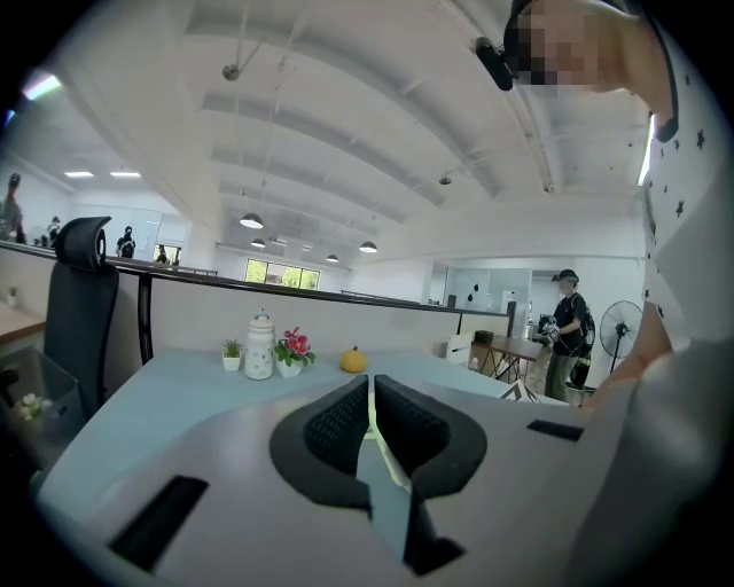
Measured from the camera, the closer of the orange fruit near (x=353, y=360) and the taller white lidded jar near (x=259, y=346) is the taller white lidded jar.
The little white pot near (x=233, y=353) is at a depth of 0.419 m.
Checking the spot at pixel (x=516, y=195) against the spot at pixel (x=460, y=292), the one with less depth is the spot at pixel (x=516, y=195).
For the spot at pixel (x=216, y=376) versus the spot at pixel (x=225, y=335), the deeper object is the spot at pixel (x=225, y=335).
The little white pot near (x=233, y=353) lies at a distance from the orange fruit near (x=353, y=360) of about 0.389 m.
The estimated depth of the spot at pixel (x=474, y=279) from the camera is 4.984 m.
